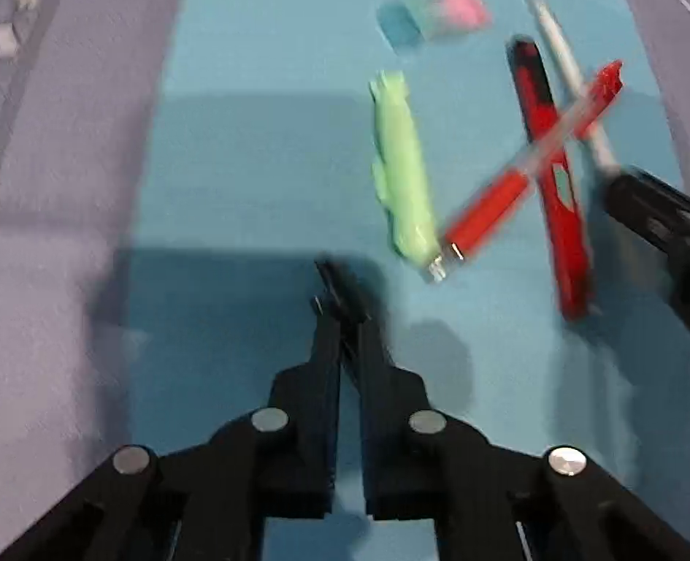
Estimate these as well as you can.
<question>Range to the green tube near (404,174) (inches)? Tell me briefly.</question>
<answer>The green tube near (404,174) sits about 5.6 inches away.</answer>
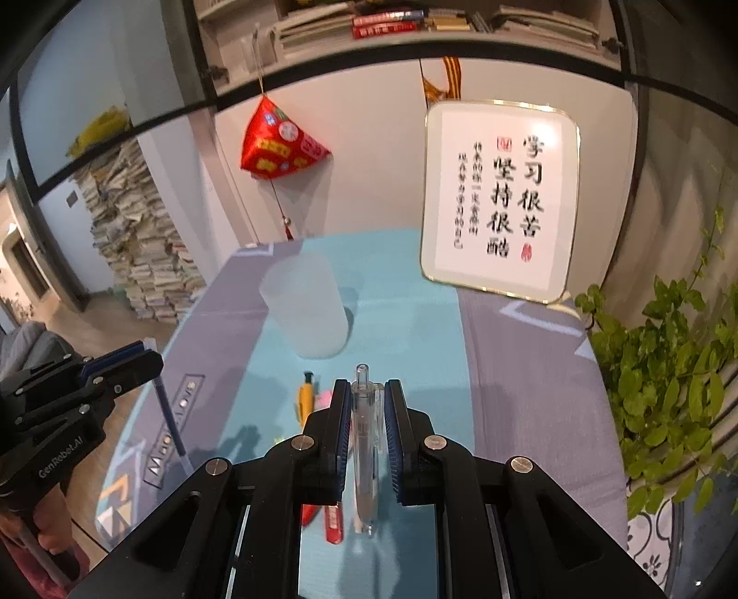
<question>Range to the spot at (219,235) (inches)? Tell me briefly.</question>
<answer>The spot at (219,235) sits about 28.4 inches away.</answer>
